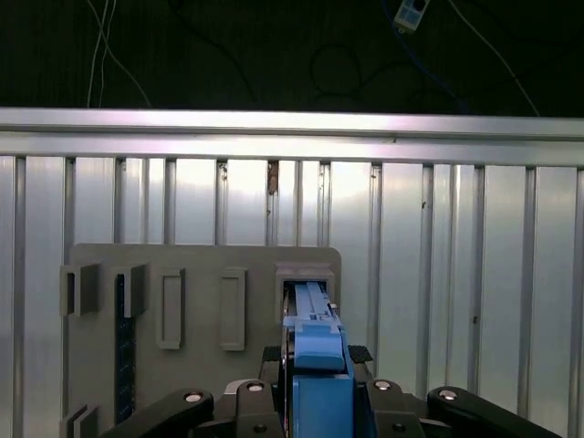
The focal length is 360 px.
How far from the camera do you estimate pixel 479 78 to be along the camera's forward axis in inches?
43.47

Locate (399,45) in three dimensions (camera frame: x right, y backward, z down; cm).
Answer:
(33.5, -110.1, -54.5)

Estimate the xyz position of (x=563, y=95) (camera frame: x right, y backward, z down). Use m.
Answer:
(0.846, -1.107, -0.395)

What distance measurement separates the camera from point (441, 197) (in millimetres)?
280

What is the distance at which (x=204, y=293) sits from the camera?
0.895ft

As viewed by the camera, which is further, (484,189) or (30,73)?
(30,73)

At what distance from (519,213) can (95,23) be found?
1.309 metres

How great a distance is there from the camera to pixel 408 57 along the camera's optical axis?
1103mm

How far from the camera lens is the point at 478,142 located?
0.278m

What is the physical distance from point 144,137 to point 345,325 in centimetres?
21.5

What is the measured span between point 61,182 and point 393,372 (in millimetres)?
300

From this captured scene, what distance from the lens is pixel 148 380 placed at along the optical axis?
275 millimetres

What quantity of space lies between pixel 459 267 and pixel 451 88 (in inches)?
39.69

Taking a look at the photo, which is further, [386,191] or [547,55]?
[547,55]

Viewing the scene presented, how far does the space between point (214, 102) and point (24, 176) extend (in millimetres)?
899

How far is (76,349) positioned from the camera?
0.277m

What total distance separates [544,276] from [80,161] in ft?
1.226

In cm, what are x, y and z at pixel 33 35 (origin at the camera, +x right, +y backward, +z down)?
(-80.7, -112.8, -59.2)

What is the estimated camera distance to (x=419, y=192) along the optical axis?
0.280 metres

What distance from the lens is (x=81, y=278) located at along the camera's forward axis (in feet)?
0.834
